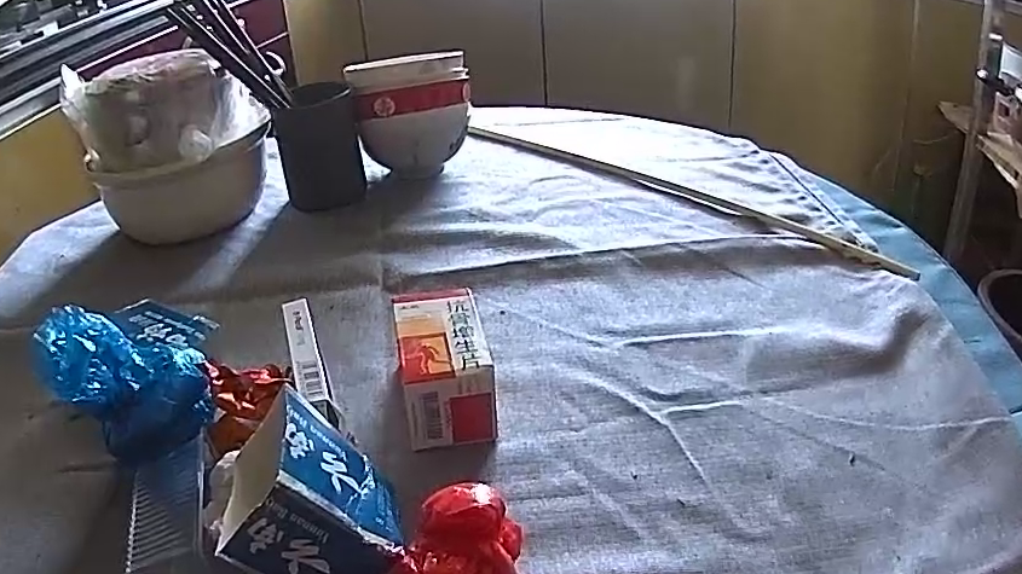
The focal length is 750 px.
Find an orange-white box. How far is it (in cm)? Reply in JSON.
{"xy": [446, 370], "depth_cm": 37.2}
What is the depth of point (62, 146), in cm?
83.0
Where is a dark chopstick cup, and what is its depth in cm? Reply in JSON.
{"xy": [319, 146], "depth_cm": 63.4}
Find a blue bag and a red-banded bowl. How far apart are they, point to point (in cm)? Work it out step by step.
Blue bag: at (120, 376), depth: about 34.3 cm
Red-banded bowl: at (410, 116), depth: about 63.5 cm
Offset across the image: about 27.2 cm
Depth offset = 63.5 - 34.3 = 29.2 cm
Straight-line distance = sqrt(offset across the image^2 + depth offset^2) = sqrt(27.2^2 + 29.2^2) = 39.9 cm
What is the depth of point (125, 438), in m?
0.359
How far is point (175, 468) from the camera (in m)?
0.345
